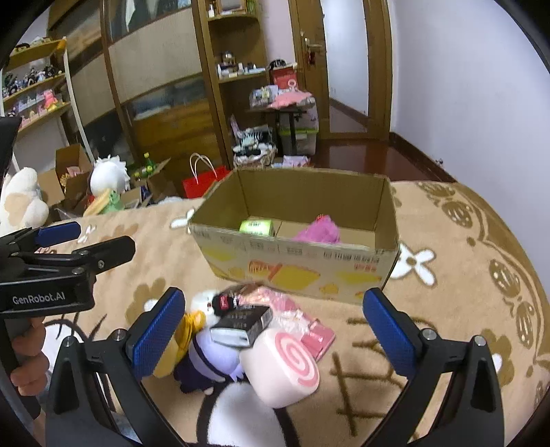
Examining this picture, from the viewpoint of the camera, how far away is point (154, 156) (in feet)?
4.437

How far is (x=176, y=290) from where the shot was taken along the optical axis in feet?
0.323

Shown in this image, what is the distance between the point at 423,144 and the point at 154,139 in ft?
6.989

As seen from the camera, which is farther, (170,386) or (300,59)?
(300,59)

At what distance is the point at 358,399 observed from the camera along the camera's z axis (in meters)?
0.163

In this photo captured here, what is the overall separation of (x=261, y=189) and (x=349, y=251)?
20.9 centimetres

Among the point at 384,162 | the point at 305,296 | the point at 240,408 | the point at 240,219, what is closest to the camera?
the point at 240,408

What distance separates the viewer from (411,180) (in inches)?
51.32

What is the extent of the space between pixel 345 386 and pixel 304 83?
1933mm

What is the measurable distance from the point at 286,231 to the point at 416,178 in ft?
4.830

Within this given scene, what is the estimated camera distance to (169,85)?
0.973 metres

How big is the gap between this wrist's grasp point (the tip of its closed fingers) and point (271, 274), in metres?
0.133

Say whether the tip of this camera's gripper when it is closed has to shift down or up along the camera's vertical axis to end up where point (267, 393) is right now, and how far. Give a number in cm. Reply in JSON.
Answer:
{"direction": "down", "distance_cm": 11.7}

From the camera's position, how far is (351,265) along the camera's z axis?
7.95 inches

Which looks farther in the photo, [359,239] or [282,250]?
[359,239]

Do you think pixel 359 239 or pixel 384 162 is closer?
pixel 359 239

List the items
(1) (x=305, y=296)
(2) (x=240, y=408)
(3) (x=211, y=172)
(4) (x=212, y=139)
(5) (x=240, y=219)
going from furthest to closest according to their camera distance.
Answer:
(4) (x=212, y=139) → (3) (x=211, y=172) → (5) (x=240, y=219) → (1) (x=305, y=296) → (2) (x=240, y=408)

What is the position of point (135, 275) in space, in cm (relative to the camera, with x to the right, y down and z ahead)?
(-26.9, 9.1, 34.0)

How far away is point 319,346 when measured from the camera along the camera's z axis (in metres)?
0.201

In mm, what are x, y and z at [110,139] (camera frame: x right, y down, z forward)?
(-1335, -722, 1229)

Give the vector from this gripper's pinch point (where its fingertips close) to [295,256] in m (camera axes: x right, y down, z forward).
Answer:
(0.020, -0.007, 0.090)

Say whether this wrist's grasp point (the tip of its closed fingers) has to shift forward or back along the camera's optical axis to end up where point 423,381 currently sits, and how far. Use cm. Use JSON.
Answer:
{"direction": "back", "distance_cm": 8.9}

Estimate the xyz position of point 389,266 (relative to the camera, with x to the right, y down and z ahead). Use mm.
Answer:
(115, 38, 187)

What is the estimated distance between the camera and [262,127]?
141.1 cm

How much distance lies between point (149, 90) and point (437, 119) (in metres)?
2.026

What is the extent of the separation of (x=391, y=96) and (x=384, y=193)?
1992 mm

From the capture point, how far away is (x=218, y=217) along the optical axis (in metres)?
0.313
